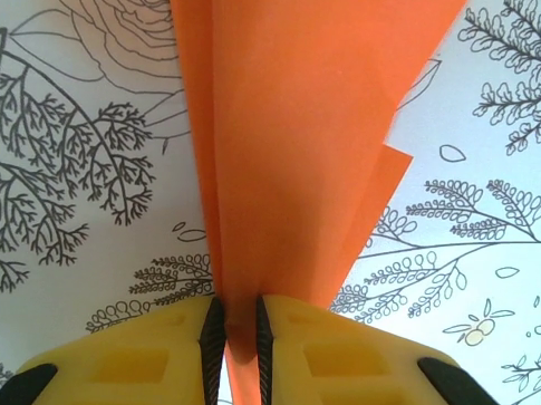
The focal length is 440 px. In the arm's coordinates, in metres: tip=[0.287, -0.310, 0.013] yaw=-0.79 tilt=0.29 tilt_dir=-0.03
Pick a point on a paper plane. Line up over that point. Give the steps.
Paper plane: at (312, 87)
Spot straight below the gripper: (236, 313)
Gap right in the image ≈ 0.014 m
Gap up in the image ≈ 0.048 m
Image right, in the arm's axes = (cos(yaw), sin(yaw)) = (cos(-0.79), sin(-0.79)) = (0.704, -0.710)
Image up, in the arm's axes = (-sin(yaw), cos(yaw)) = (0.710, 0.704)
Move = gap right * image right + gap up * image up = 0.014 * (0.704, -0.710) + 0.048 * (0.710, 0.704) = (0.044, 0.024) m
New position = tip + move = (0.287, -0.310) + (0.044, 0.024) = (0.331, -0.286) m
Distance to move = sqrt(0.044^2 + 0.024^2) = 0.050 m
Lined up to begin with (within 0.02 m)? 0.050 >= 0.02, so no
